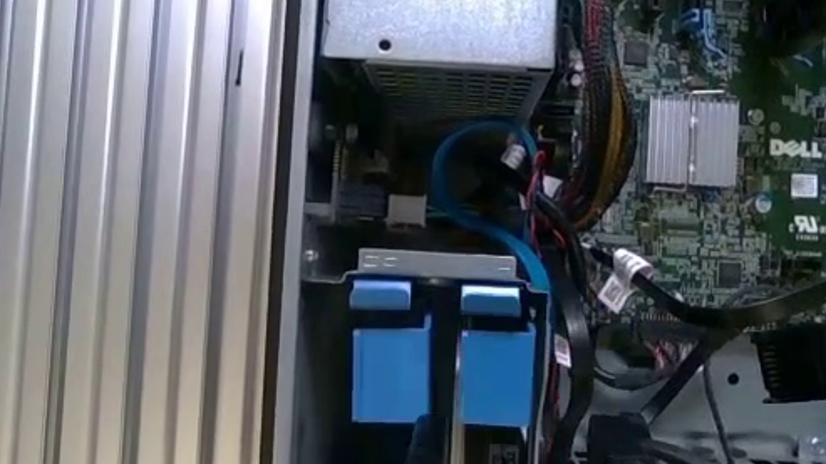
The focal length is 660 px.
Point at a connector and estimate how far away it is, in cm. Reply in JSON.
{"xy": [803, 355], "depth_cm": 12.3}
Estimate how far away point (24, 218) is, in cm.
33.3
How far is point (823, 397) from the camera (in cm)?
12.1
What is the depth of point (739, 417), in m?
0.334
